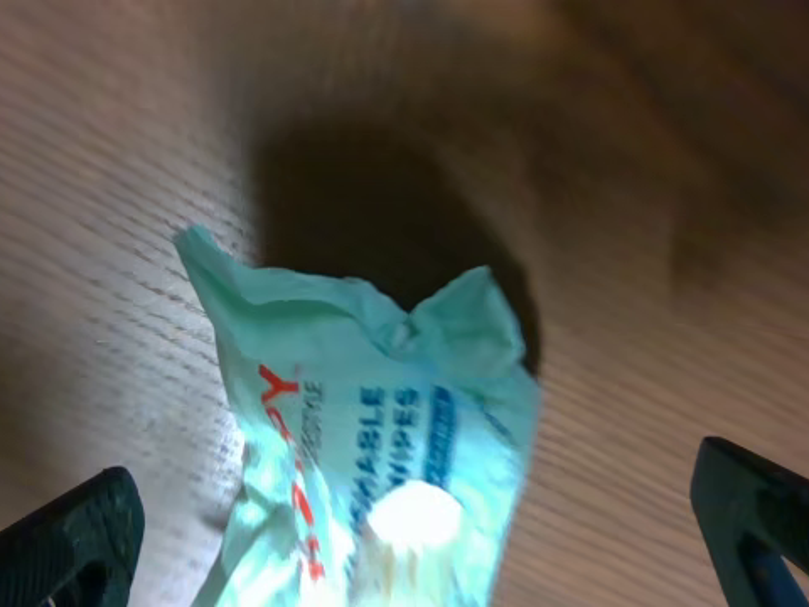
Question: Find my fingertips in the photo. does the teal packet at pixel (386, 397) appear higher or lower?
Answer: higher

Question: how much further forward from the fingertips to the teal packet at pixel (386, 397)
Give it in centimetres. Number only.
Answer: 1.4

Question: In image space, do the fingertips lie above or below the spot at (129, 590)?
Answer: above

